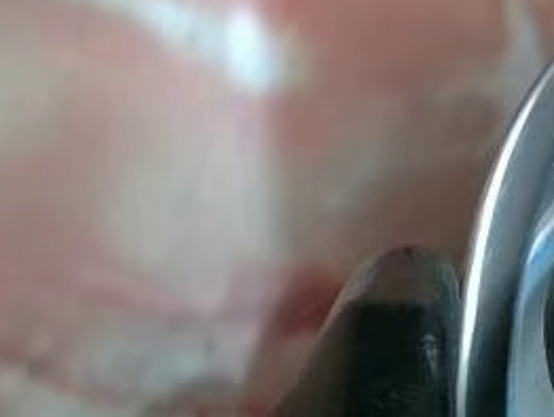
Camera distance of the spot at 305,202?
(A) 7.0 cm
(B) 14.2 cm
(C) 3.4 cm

B

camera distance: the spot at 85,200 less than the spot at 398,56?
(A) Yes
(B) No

A

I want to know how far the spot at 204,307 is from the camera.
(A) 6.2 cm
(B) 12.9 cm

B

